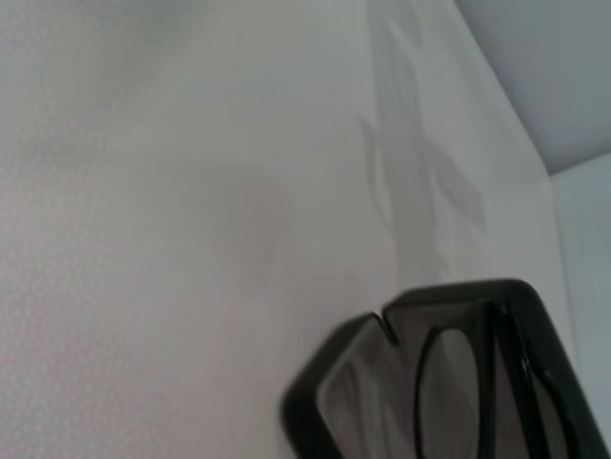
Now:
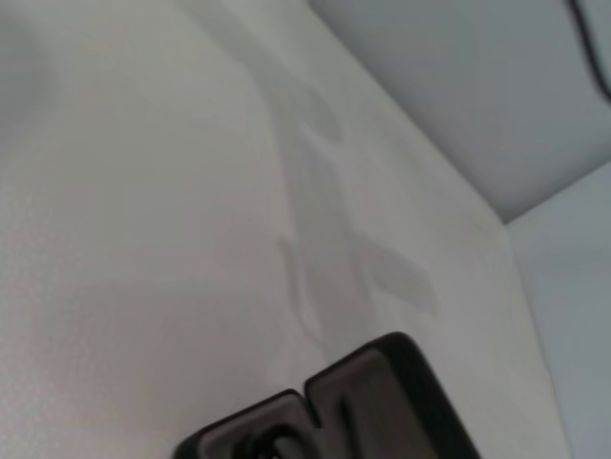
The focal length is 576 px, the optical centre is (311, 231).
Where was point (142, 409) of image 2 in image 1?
[290, 294]
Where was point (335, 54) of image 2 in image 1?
out of view
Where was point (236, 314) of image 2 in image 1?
[353, 220]
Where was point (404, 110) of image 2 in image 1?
[483, 40]
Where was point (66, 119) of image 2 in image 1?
out of view
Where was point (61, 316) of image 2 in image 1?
[232, 197]
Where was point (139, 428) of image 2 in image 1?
[289, 310]
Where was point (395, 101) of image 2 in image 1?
[476, 30]
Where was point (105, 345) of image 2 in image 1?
[263, 230]
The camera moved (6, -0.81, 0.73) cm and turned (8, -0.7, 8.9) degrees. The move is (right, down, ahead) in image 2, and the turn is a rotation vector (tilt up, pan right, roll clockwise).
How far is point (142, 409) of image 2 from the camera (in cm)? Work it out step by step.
Same point in image 1: (290, 294)
Lens distortion: small
With the camera's turn undone = (290, 294) rotated by (-8, 0.7, -8.9) degrees = (313, 379)
Parallax in x = 313 − 142 = 171 px
Pixels from centre = 313 − 311 = 2 px
Depth = (focal length × move right − pixels from centre × move ahead) / parallax = (576 × 6 − 2 × 0.73) / 171 = (3456 − 1.46) / 171 = 3454.54 / 171 = 20.2 cm
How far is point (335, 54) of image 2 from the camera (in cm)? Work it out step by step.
Same point in image 1: out of view, so can't triangulate
Depth by eye ≈ 57.5 cm
